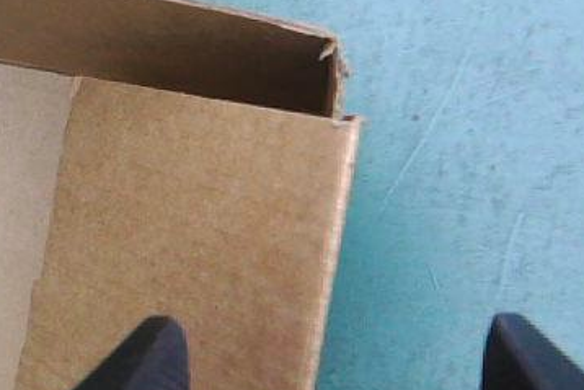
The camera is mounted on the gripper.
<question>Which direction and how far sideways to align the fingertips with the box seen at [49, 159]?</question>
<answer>9 cm left</answer>
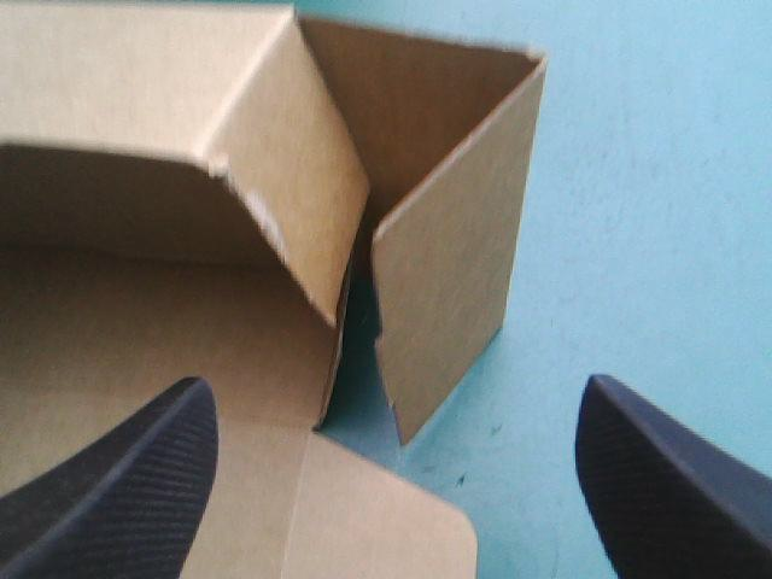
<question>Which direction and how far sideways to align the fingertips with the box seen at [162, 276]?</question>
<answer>15 cm left</answer>
